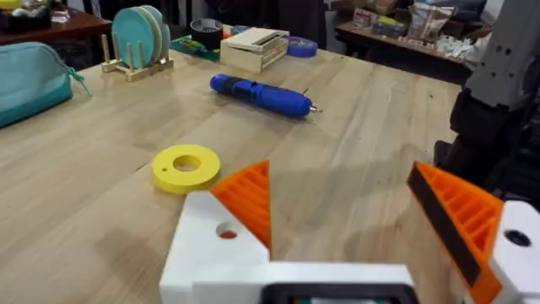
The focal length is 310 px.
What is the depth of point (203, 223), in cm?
13.3
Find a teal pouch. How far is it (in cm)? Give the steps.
Pixel: (29, 80)
Opposite edges: (41, 43), (41, 111)
Size in pixels = 111 − 43 = 68 px
Physical size ≈ 10.8 cm
Distance from the camera = focal length × physical size ÷ size in pixels = 310 × 10.8 ÷ 68 = 49.2 cm
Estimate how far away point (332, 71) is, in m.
0.816
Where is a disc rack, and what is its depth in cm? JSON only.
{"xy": [135, 74], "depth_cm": 63.1}
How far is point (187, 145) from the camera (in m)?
0.447
